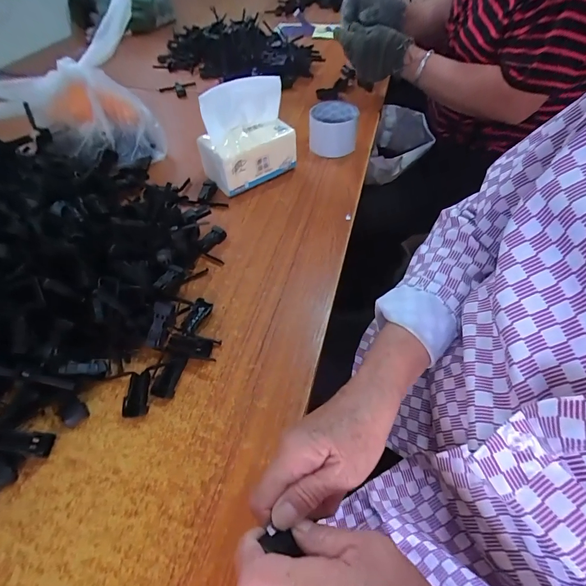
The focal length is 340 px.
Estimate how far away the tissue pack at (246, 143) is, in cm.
54.0
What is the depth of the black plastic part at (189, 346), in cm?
36.8
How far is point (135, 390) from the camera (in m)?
0.332
